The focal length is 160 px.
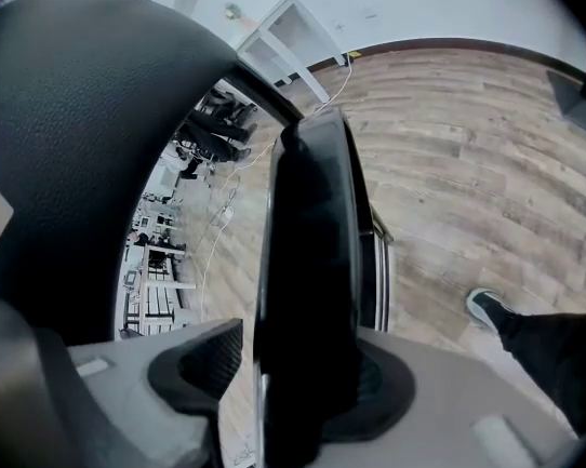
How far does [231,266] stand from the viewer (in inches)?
60.33

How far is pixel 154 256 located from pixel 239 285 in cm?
295.8

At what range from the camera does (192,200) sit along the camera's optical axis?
3.274 meters

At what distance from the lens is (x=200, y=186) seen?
120.05 inches

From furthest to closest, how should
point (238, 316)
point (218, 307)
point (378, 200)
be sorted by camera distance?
point (218, 307) > point (238, 316) > point (378, 200)

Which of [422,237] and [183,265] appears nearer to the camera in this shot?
[422,237]

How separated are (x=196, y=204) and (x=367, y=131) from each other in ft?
10.578

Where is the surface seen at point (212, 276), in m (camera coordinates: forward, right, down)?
(1.807, -0.977, 0.513)

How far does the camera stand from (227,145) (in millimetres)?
1882

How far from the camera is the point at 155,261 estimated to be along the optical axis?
291.5cm

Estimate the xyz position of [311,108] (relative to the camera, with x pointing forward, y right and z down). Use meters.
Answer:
(1.233, 0.179, -1.096)

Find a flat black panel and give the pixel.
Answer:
(305, 288)

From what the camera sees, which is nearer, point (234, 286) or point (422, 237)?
point (422, 237)

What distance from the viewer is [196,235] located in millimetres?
2556

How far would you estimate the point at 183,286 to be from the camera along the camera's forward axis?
1.993 metres

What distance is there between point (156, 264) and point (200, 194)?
1.968 metres

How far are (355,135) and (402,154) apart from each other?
0.338 meters

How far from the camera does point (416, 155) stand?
2.180 feet
